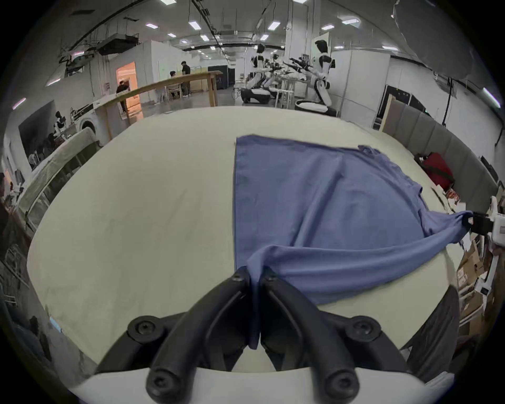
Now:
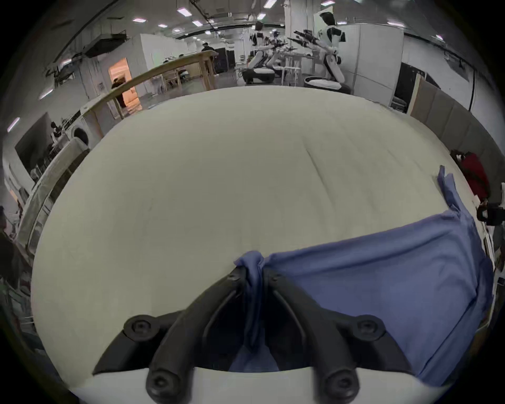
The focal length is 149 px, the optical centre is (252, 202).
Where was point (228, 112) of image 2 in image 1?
[233, 122]
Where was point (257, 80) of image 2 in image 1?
[254, 100]
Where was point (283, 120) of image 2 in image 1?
[268, 129]
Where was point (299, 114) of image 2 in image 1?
[278, 126]
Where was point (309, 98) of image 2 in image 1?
[290, 117]
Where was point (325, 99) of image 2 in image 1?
[302, 118]
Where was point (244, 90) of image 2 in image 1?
[244, 109]
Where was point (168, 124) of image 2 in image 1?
[191, 125]
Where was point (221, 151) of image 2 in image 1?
[232, 140]
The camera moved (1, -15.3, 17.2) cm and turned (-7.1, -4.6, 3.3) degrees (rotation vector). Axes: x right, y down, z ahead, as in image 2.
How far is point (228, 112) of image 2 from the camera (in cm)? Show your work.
Match in image 1: (233, 122)
Lens distortion: too large to triangulate
Depth by eye ≈ 34.7 cm
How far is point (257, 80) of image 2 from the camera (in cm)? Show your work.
Match in image 1: (254, 100)
Lens distortion: too large to triangulate
Depth by eye ≈ 249.3 cm
